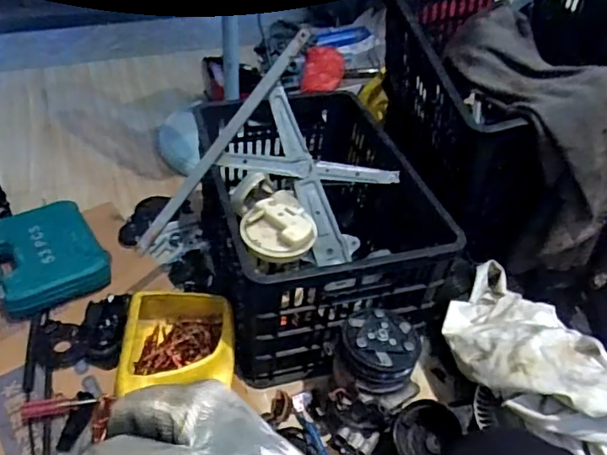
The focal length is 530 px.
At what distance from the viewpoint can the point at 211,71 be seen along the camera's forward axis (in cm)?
148.4

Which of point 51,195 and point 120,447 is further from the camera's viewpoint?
point 51,195

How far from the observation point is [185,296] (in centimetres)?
92.0

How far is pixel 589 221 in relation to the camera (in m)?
0.871

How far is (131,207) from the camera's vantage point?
124.3 centimetres

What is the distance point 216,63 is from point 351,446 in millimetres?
1067

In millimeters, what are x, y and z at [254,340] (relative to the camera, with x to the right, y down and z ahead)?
(-80, 183, 854)

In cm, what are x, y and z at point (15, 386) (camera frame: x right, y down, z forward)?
(-48.3, 26.7, 86.5)

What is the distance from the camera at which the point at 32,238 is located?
3.406 feet

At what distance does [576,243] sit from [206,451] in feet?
2.687

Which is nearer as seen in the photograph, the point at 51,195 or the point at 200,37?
the point at 51,195

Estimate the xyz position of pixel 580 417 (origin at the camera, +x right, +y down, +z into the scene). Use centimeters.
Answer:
(36.8, 25.4, 73.8)

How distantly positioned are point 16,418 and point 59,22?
1827 millimetres

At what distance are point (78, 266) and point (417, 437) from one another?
0.666m

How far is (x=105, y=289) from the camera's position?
3.284 ft

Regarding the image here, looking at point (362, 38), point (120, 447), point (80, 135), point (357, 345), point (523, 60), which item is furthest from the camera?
point (362, 38)

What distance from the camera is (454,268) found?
3.315 feet

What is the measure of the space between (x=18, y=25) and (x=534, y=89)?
1989 millimetres

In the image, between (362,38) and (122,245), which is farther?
(362,38)

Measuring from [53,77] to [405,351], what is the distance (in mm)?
1559

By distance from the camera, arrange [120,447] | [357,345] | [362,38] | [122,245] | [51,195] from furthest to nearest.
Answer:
1. [362,38]
2. [51,195]
3. [122,245]
4. [357,345]
5. [120,447]

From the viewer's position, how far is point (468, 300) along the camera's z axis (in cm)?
96.0

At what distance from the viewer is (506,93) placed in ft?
2.746
